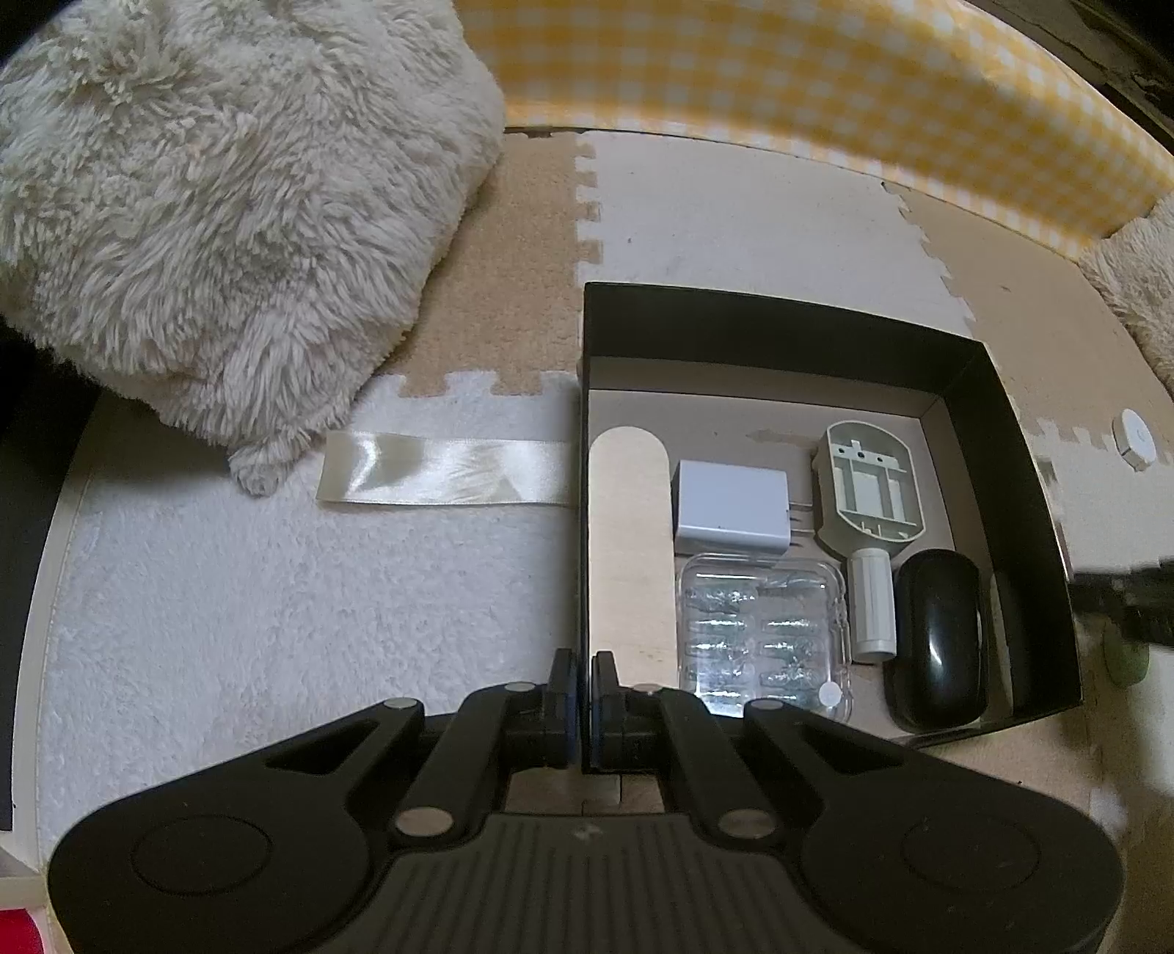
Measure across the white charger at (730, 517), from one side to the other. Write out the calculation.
Actual span ≈ 3.6 cm
Opposite edges: (730, 465), (731, 554)
Span in pixels = √((731 − 730)² + (554 − 465)²) = 89 px
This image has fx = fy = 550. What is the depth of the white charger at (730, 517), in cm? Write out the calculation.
Depth = focal length × actual span ÷ span in pixels = 550 × 3.6 ÷ 89 = 22.2 cm
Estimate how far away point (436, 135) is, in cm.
21.3
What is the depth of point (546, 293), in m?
0.285
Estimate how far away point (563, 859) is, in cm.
5.4
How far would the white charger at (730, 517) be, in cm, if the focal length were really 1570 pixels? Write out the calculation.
Depth = focal length × actual span ÷ span in pixels = 1570 × 3.6 ÷ 89 = 63.5 cm
